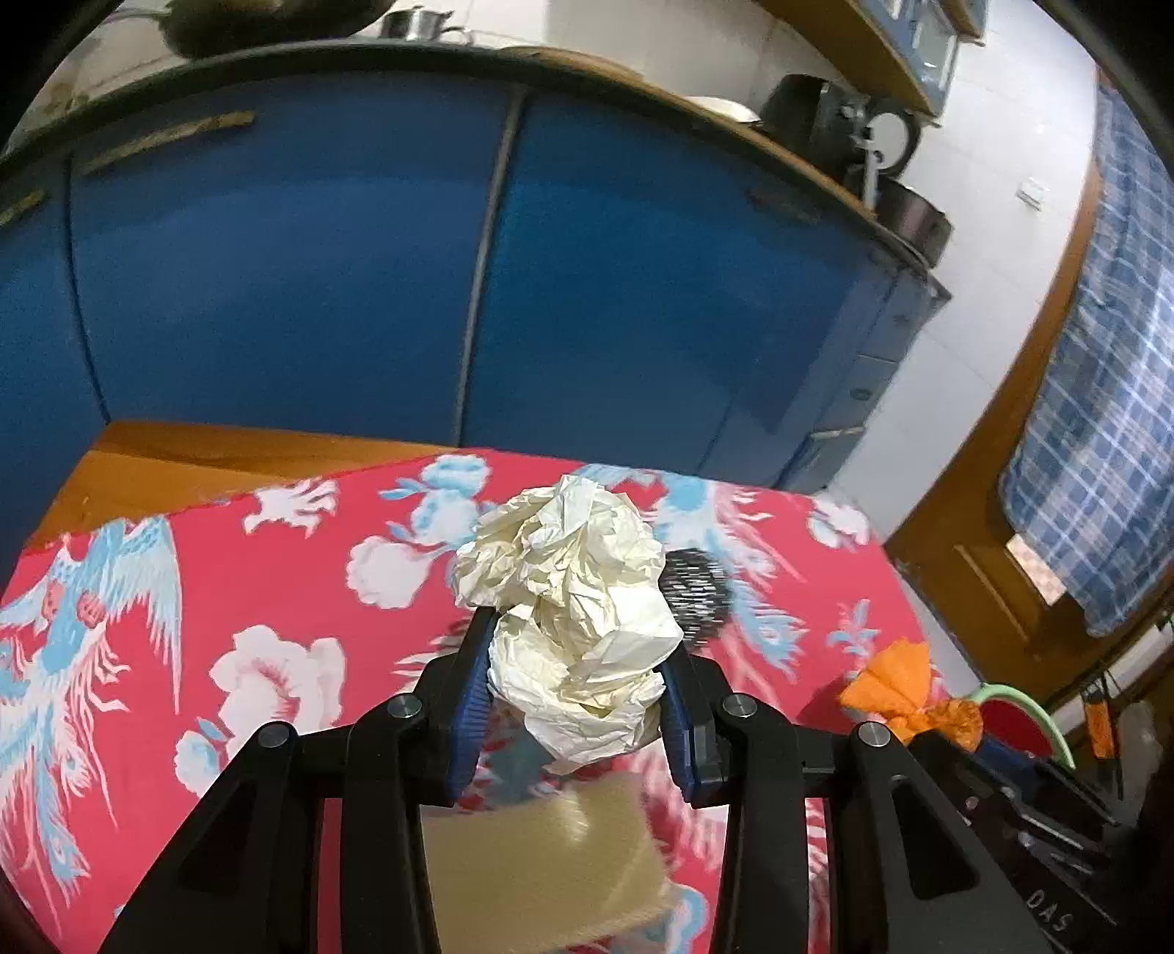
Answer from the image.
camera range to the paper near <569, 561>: 4 inches
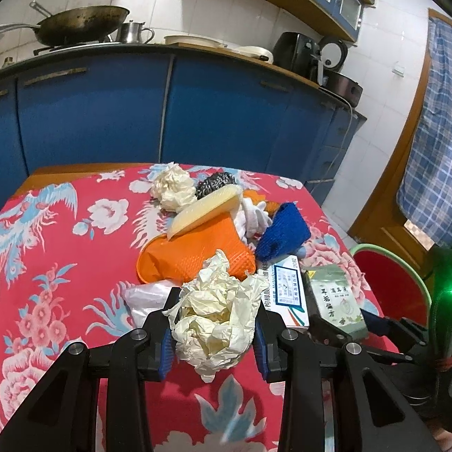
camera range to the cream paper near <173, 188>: 10 inches
